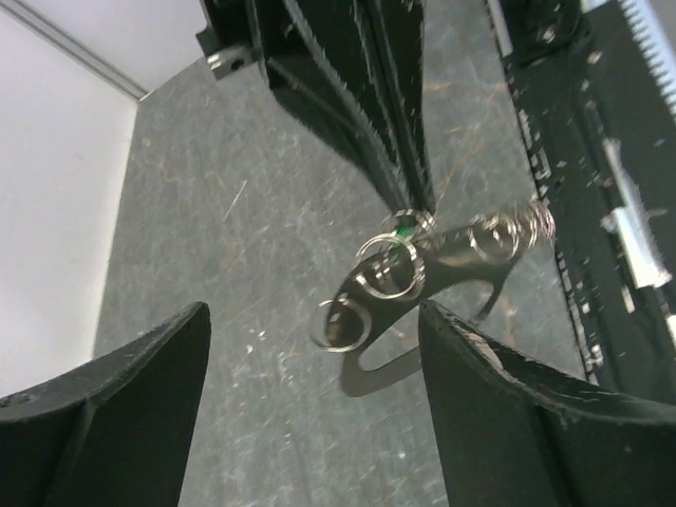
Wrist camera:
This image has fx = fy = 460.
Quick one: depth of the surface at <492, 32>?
52.2 centimeters.
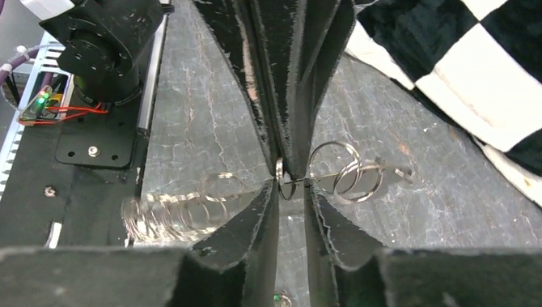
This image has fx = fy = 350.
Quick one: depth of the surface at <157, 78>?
43.4 centimeters.
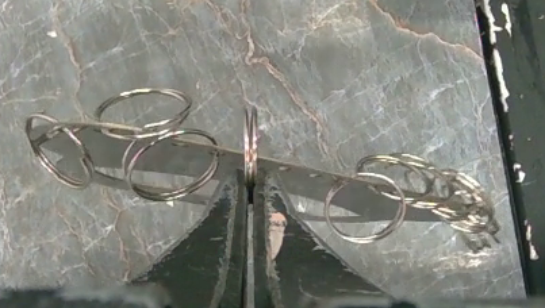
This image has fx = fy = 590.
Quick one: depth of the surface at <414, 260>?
27.7 centimeters.
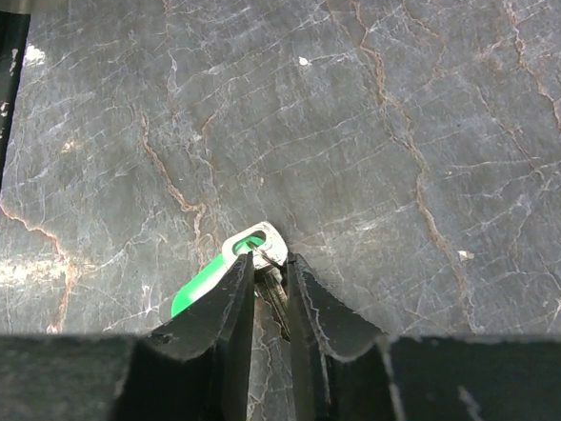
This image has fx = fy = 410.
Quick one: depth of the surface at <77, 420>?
2.9 centimeters.
